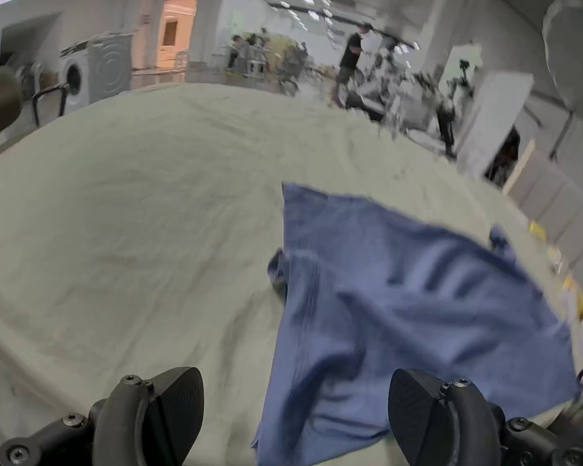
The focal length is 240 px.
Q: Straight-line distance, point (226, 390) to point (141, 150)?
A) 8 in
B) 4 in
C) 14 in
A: C) 14 in
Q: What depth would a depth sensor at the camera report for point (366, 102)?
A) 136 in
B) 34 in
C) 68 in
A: A) 136 in
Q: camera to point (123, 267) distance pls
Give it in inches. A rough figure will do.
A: 6 in
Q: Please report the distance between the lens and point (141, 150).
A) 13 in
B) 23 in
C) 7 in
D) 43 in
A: A) 13 in
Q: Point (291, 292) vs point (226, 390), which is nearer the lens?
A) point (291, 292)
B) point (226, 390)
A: B) point (226, 390)
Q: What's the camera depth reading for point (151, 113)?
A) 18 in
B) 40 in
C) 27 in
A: A) 18 in
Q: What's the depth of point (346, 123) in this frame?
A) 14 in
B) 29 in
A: B) 29 in
